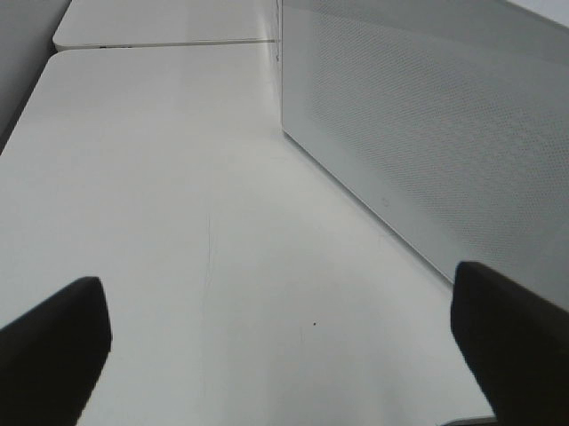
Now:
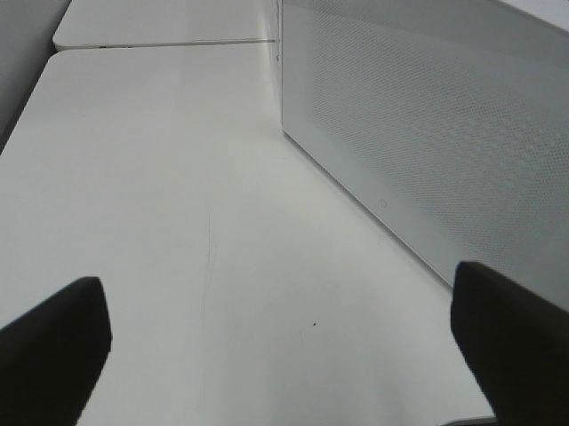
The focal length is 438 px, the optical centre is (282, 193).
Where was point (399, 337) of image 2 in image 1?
[402, 337]
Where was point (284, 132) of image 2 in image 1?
[285, 132]
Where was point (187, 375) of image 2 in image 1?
[189, 376]
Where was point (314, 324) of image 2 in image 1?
[314, 324]
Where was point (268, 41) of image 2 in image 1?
[268, 41]
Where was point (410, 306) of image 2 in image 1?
[412, 306]
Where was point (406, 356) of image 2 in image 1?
[409, 356]
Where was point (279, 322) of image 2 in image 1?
[281, 322]
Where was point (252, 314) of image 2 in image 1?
[254, 314]
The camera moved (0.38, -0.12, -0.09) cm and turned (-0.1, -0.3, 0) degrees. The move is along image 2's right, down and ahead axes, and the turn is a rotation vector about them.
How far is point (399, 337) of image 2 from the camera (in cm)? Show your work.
Same point in image 1: (402, 337)
Lens distortion: small
With the camera's turn undone = (402, 337) rotated by (0.1, 0.3, 0) degrees = (404, 336)
Parallax in x = 404 - 399 = 5 px, too small to triangulate
Estimated depth ≈ 37.9 cm
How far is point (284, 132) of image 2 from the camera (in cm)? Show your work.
Same point in image 1: (285, 132)
Lens distortion: small
With the camera's turn undone = (285, 132) rotated by (0.1, 0.3, 0) degrees = (287, 131)
Parallax in x = 287 - 284 = 3 px, too small to triangulate
Estimated depth ≈ 55.6 cm
